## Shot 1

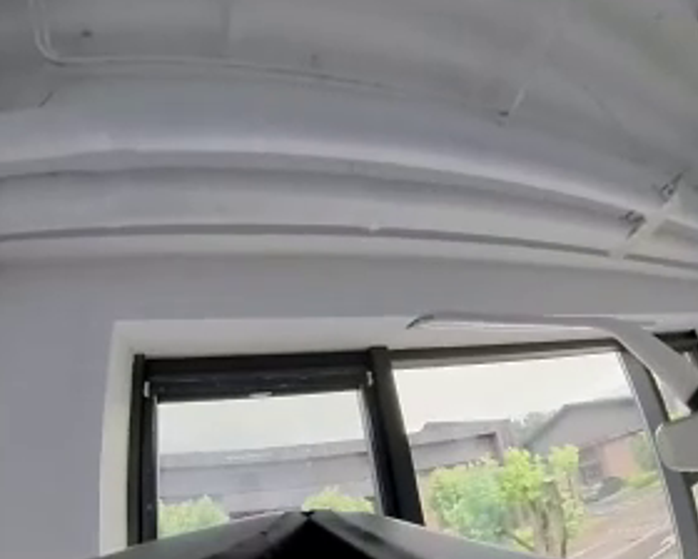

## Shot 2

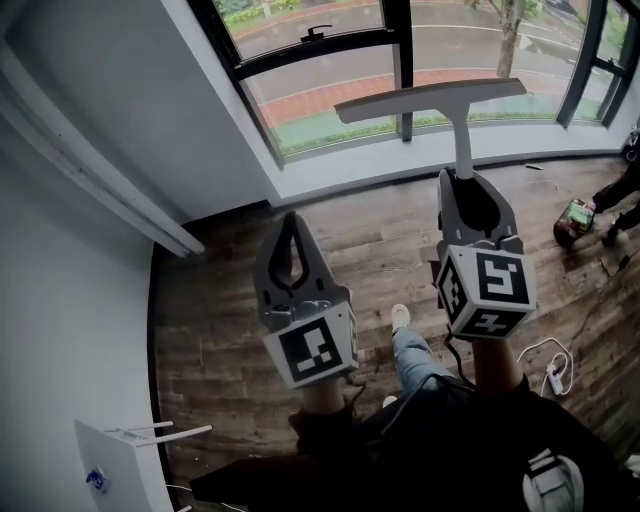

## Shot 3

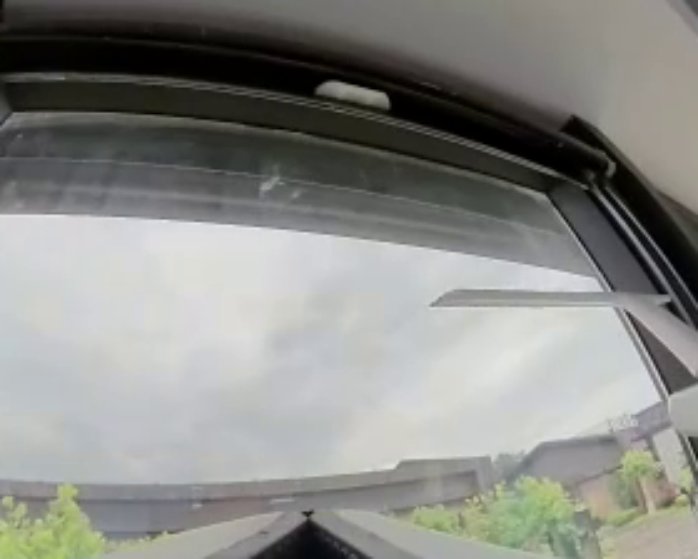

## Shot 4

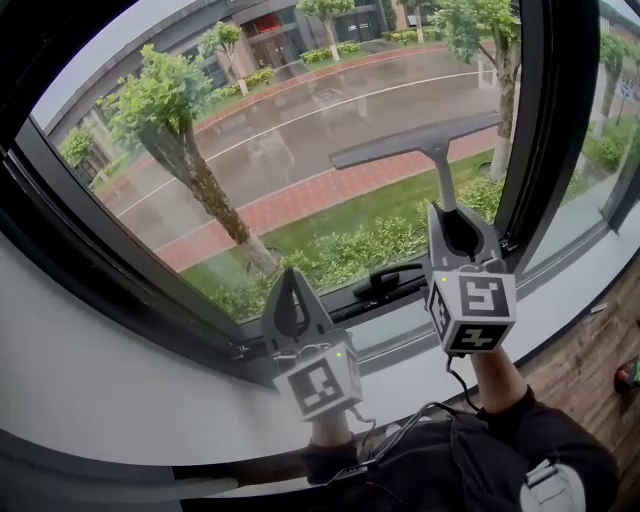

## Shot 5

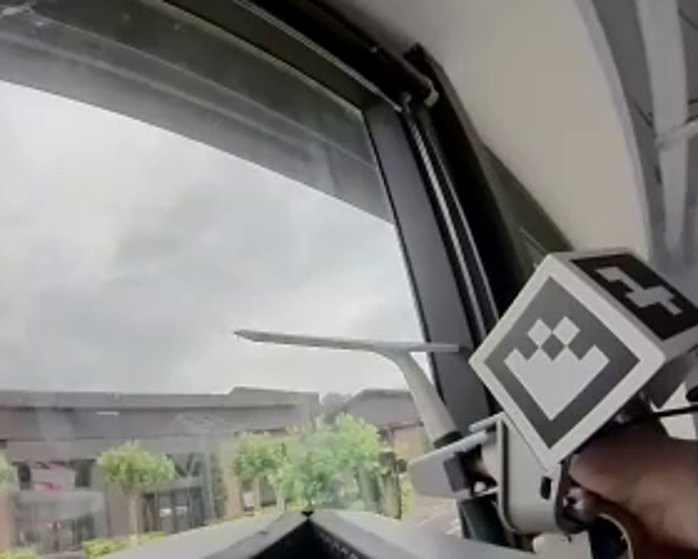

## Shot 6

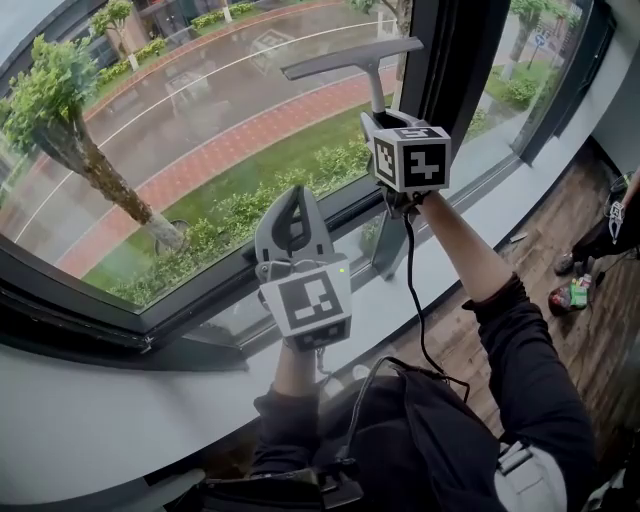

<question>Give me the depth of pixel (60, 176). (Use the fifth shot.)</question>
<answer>0.25 metres</answer>
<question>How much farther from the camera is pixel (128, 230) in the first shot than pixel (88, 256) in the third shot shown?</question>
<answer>0.74 metres</answer>
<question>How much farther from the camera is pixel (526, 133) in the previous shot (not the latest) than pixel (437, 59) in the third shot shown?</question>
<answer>0.33 metres</answer>
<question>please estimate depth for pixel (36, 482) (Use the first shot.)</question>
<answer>0.67 metres</answer>
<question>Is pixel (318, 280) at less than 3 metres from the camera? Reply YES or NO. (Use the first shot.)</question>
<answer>YES</answer>
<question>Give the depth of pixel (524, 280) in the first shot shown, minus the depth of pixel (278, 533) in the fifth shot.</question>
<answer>1.46 metres</answer>
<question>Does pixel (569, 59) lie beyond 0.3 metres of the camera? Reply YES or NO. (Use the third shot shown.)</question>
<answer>YES</answer>
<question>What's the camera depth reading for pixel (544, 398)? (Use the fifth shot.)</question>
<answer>0.14 metres</answer>
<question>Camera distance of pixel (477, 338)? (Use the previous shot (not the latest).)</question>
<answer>0.40 metres</answer>
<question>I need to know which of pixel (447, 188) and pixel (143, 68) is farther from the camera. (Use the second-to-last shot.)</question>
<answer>Pixel (447, 188)</answer>
